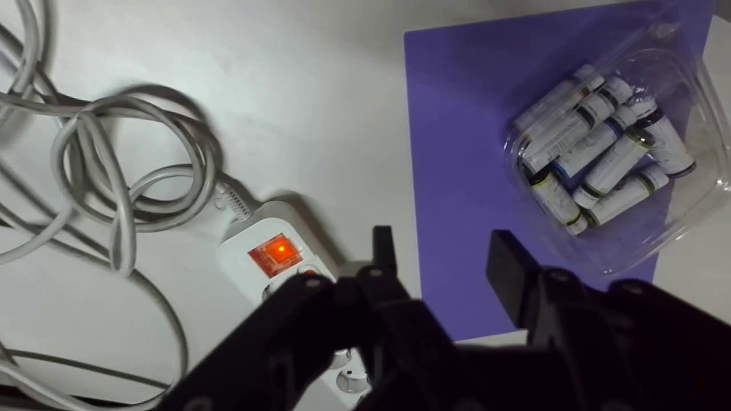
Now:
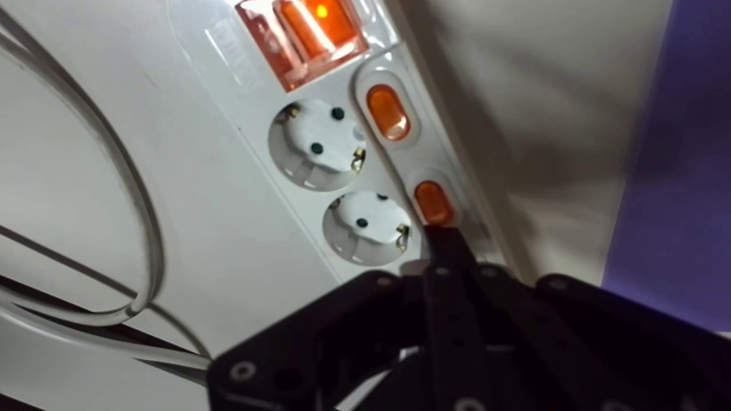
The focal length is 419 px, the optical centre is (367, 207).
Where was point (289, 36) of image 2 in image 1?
[269, 258]
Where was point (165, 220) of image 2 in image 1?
[191, 337]
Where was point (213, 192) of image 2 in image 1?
[221, 318]
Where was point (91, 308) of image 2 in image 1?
[134, 403]
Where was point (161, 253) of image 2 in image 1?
[187, 357]
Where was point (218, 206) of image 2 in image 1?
[224, 325]
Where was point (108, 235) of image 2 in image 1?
[152, 353]
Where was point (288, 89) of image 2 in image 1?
[270, 277]
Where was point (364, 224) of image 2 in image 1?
hidden
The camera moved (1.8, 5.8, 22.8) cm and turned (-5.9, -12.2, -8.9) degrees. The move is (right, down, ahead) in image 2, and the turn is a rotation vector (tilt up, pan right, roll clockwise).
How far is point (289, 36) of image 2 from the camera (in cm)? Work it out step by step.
Match in image 1: (269, 258)
Lens distortion: small
Without the rotation = (269, 258) rotated by (5.9, 12.2, 8.9) degrees = (357, 205)
Shift in y = 205 - 36 = 169 px
Pixels from centre = 205 - 207 = -2 px
Depth = (focal length * move down - pixels from centre * move ahead) / shift = (419 * 5.8 - (-2) * 22.8) / 169 = (2430.2 - (-45.6)) / 169 = 2475.8 / 169 = 14.6 cm
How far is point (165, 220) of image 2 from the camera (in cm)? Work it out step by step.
Match in image 1: (191, 337)
Lens distortion: small
Without the rotation = (191, 337) rotated by (5.9, 12.2, 8.9) degrees = (278, 265)
Shift in x = 278 - 165 = 113 px
Pixels from centre = 278 - 367 = -89 px
Depth = (focal length * move right - pixels from centre * move ahead) / shift = (419 * 1.8 - (-89) * 22.8) / 113 = (754.2 - (-2029.2)) / 113 = 2783.4 / 113 = 24.6 cm
